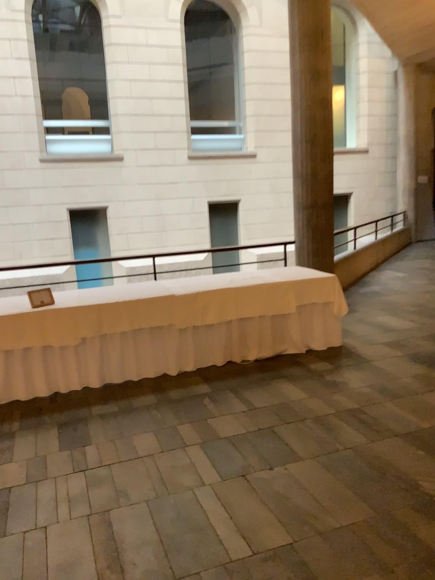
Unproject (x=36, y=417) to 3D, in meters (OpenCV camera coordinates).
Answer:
(-1.36, 1.01, 3.66)

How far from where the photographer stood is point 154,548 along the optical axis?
2191mm

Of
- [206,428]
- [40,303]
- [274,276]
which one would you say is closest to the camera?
[206,428]

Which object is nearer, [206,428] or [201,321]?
[206,428]

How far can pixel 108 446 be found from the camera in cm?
315

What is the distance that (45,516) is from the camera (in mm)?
2459

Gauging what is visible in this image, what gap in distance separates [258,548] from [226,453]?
2.78ft

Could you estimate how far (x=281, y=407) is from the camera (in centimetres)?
356

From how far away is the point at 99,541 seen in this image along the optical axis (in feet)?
7.39

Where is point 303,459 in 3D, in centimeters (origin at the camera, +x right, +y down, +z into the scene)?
(51, 103, 284)

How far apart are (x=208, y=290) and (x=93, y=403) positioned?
1403 mm

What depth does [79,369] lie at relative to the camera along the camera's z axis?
4.14 meters

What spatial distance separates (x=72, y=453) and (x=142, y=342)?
1.36 metres

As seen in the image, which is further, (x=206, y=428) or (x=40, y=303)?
(x=40, y=303)

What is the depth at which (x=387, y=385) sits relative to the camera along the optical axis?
3857 millimetres

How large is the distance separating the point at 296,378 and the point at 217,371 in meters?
0.72

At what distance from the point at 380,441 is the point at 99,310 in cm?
242

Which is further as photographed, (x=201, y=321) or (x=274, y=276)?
(x=274, y=276)

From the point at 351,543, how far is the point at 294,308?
9.02ft

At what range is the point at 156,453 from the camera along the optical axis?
3023 mm

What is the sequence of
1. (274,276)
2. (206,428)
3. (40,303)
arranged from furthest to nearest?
(274,276) > (40,303) > (206,428)

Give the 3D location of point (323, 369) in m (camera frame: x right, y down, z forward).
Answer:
(0.95, 0.76, 4.30)

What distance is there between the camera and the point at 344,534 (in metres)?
2.19
